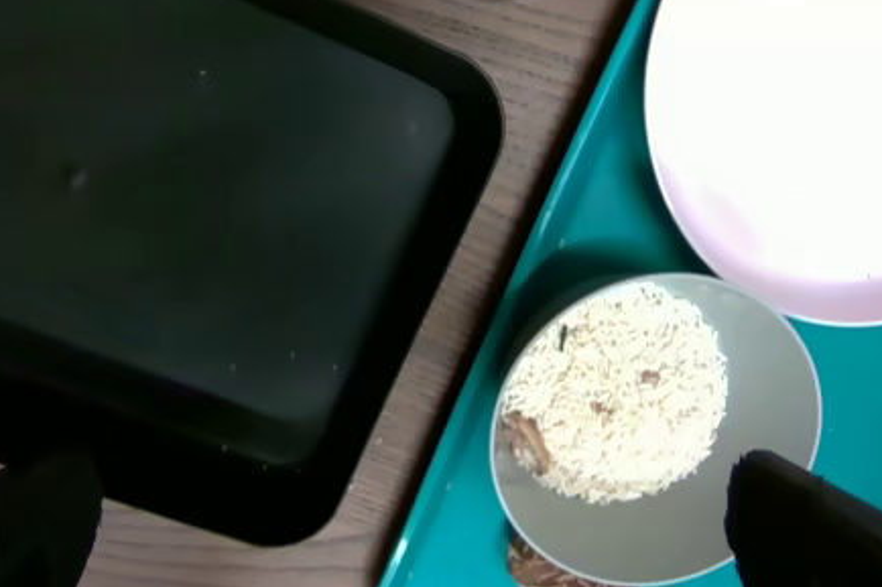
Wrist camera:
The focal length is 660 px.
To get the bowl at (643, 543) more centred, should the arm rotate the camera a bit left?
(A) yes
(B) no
B
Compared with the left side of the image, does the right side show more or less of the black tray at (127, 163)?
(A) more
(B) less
B
